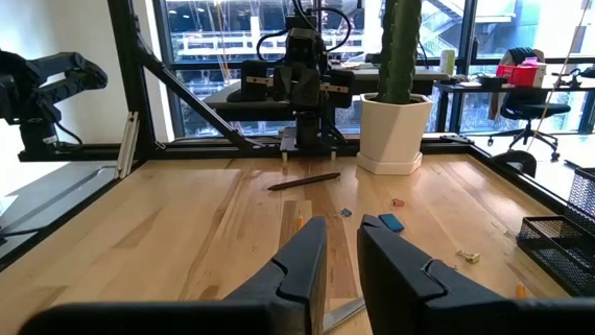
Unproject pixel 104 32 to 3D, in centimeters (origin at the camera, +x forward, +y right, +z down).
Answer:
(284.6, -156.4, -109.5)

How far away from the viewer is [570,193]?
461mm

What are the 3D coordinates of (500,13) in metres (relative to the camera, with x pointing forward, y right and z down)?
(3.195, 1.967, -1.497)

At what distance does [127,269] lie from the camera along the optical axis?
0.397 m

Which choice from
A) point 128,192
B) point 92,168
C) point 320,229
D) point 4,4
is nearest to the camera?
point 320,229

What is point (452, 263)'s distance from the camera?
391mm

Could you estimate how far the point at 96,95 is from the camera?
3034 mm

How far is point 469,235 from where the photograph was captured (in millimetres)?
449

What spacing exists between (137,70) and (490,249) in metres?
0.716

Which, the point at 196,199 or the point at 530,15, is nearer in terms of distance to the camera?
the point at 196,199

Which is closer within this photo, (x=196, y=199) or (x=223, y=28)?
(x=196, y=199)

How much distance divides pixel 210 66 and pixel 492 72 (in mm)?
2810

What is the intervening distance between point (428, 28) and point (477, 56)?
0.584 meters

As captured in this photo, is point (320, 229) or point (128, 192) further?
point (128, 192)

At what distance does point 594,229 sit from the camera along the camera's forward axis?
0.409m

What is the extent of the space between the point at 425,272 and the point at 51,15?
11.792 feet

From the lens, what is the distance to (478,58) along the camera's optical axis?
3.319m

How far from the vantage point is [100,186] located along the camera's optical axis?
25.08 inches

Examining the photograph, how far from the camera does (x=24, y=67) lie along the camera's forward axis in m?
0.717

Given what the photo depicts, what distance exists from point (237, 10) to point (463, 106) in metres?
2.397

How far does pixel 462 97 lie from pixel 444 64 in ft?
2.334

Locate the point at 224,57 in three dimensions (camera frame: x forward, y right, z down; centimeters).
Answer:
(338.1, -70.5, -107.2)

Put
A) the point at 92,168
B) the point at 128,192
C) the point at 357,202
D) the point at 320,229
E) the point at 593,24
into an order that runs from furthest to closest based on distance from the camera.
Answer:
the point at 593,24 > the point at 92,168 > the point at 128,192 > the point at 357,202 > the point at 320,229
